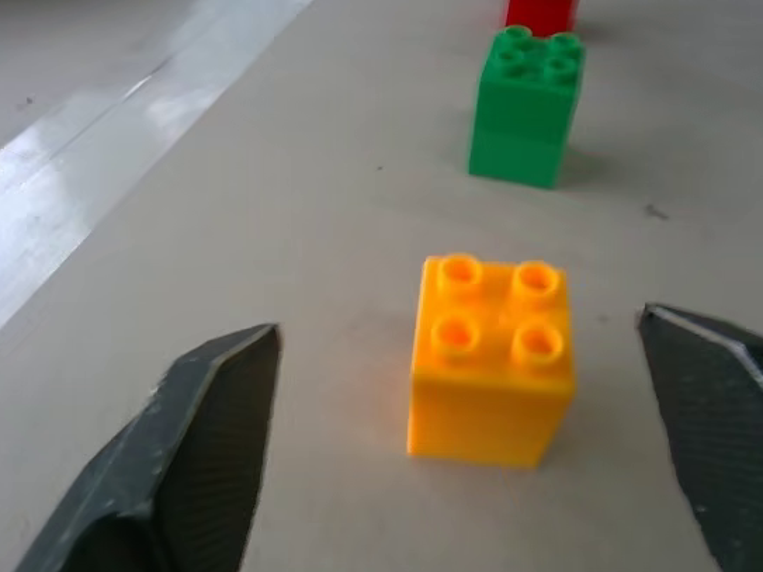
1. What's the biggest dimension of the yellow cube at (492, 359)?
Around 4.6 centimetres long.
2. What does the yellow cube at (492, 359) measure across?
My estimate is 3.0 centimetres.
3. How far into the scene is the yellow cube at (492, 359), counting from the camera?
About 10.7 centimetres.
